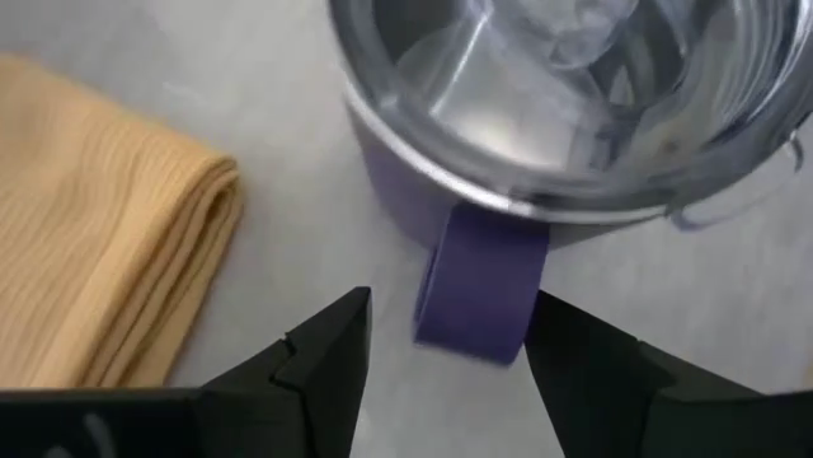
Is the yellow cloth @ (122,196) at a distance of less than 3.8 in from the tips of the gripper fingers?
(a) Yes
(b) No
b
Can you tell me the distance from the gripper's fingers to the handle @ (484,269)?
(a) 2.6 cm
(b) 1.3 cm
a
